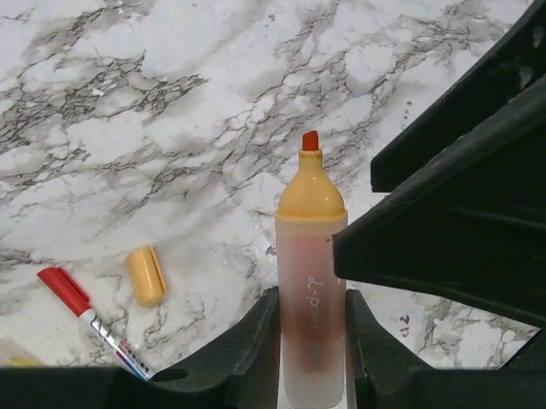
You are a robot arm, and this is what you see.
Prompt: In an upside-down mirrored copy of this picture, flipped only top to bottom, which half holds the red cap at pixel (56,278): right or left? Format: JSON
Response: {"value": "left"}

Prompt: Pushing the yellow cap at pixel (149,288) rightward: does that bring it nearer the image centre? Format: JSON
Response: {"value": "yes"}

Prompt: Gust hitting the yellow cap at pixel (149,288) on its centre-facing side: would it move left or right in the photo? Format: JSON
Response: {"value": "left"}

